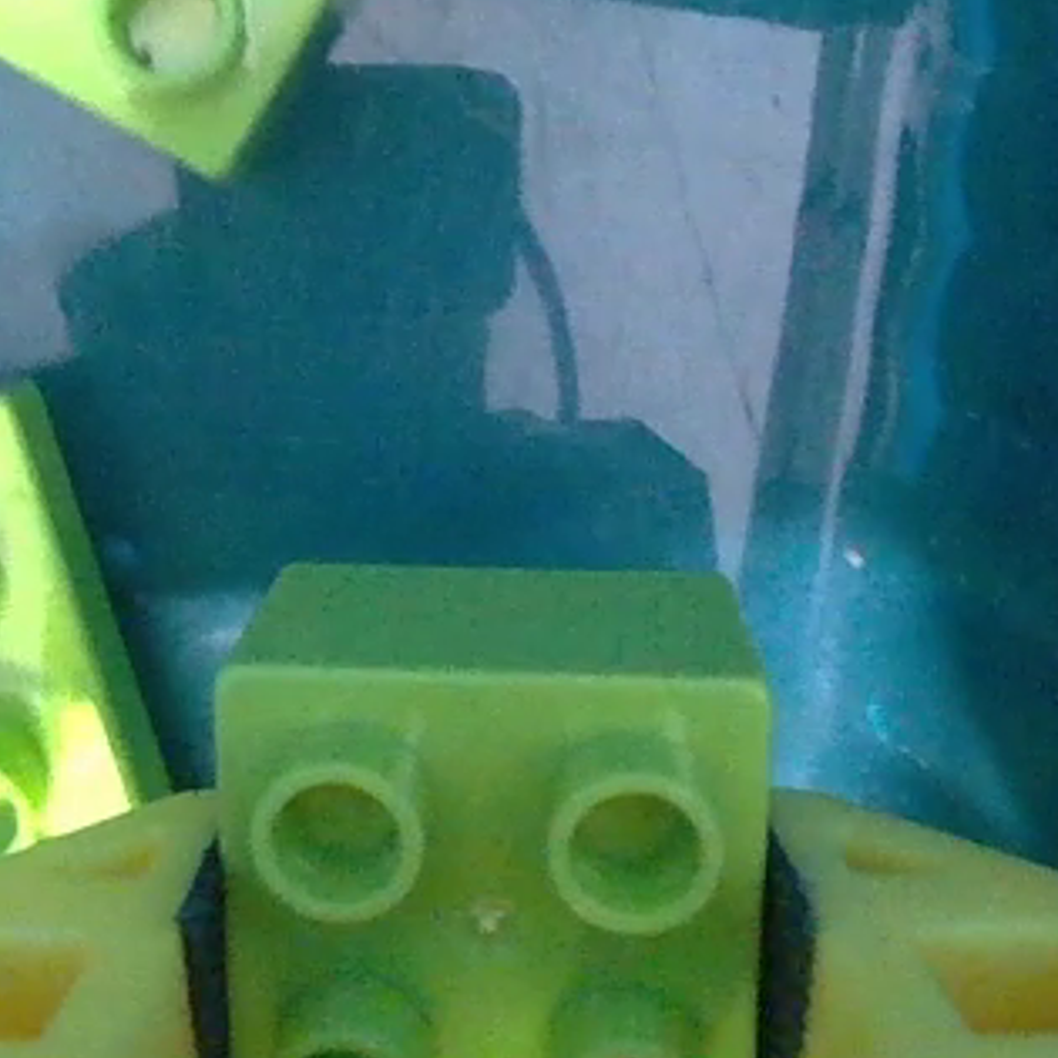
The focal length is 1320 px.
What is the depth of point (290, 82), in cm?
9.9
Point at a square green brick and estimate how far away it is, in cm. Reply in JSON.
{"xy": [488, 811], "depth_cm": 7.7}
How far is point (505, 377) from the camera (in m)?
0.11
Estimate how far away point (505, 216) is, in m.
0.11
